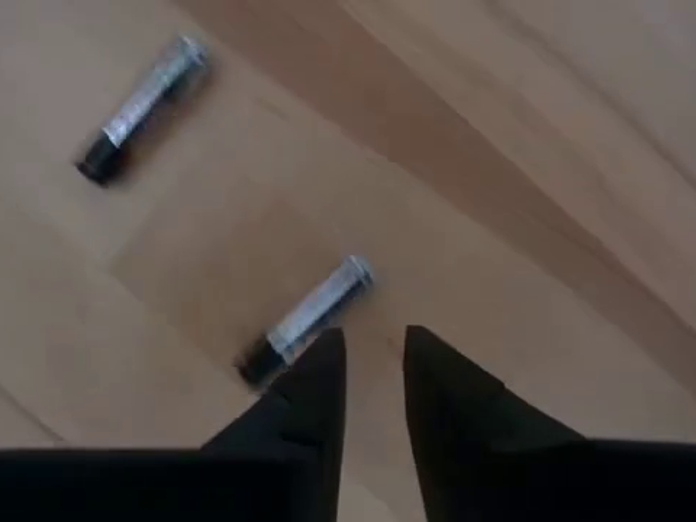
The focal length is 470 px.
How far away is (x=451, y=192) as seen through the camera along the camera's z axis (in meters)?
0.123

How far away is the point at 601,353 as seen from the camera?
0.421 feet

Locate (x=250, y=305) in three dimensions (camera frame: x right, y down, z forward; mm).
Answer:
(-26, 12, 125)

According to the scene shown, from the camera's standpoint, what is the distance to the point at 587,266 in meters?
0.126

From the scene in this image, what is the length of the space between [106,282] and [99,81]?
5.2 centimetres

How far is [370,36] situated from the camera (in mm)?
118

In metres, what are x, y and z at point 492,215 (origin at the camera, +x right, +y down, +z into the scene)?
(0.037, -0.012, 0.124)

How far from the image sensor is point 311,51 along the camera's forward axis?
118mm

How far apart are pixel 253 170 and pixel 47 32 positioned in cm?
6.3

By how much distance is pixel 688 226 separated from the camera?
0.410 ft

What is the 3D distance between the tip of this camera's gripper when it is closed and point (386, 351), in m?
0.019

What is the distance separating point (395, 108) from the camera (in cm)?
12.0

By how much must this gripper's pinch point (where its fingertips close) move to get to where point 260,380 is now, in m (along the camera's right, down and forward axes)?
(-0.028, 0.013, 0.017)

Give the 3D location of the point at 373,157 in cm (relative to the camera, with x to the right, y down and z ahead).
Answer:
(0.6, -2.6, 12.1)

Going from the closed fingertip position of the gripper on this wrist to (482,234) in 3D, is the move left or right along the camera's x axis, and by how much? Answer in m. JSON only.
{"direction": "right", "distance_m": 0.030}

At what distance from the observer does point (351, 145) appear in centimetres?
12.1

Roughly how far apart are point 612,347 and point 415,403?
0.069m

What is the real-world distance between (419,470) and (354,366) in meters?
0.040

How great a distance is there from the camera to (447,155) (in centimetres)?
12.2

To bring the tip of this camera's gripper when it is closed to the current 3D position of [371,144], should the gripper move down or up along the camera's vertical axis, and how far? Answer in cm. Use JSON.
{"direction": "up", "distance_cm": 4.9}

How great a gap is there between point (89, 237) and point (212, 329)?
0.135 feet

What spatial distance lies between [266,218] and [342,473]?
7.3 cm
